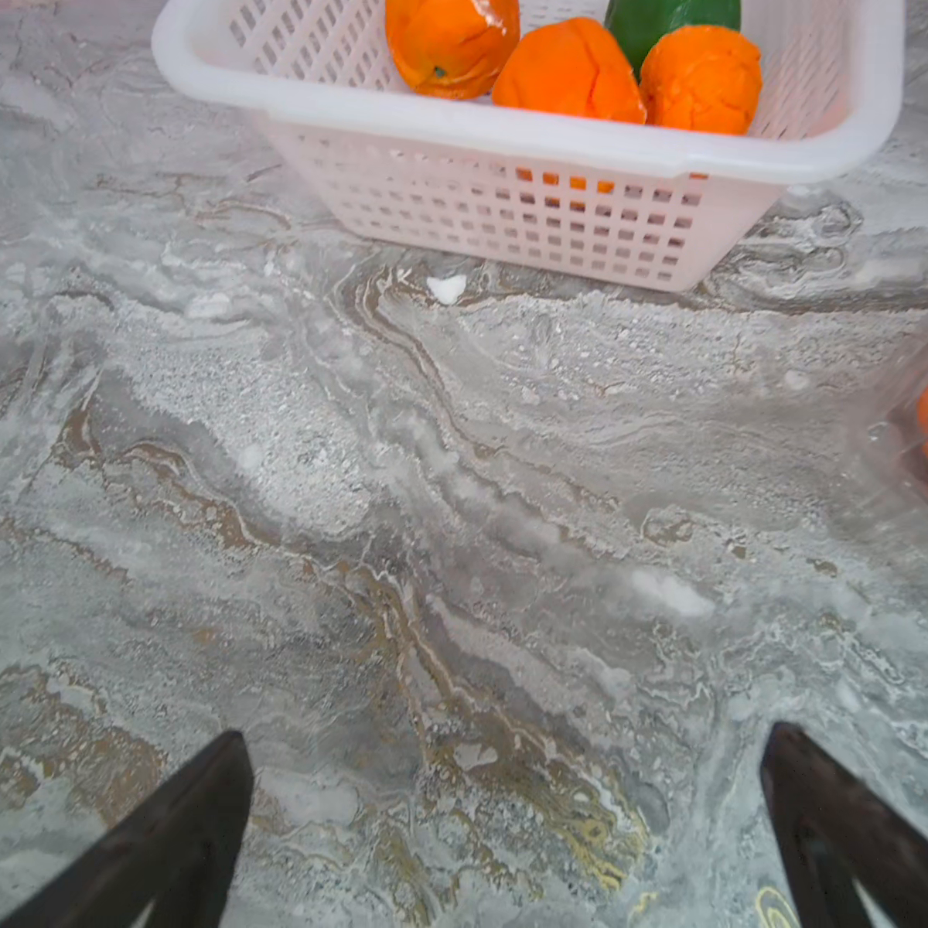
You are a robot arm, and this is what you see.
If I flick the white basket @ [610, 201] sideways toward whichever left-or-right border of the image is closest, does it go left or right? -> right
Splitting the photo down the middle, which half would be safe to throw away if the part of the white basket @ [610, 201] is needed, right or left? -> left
